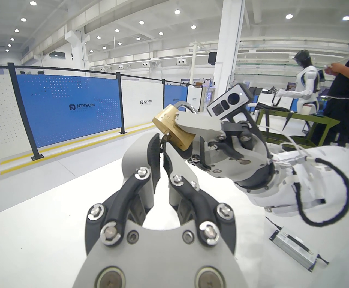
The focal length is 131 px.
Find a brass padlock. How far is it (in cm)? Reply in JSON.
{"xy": [170, 124], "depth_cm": 12.7}
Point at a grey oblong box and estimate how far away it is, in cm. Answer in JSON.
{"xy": [294, 250], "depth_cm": 73.6}
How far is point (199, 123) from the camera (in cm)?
12.8
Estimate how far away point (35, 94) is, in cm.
150.3
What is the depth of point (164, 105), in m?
3.915
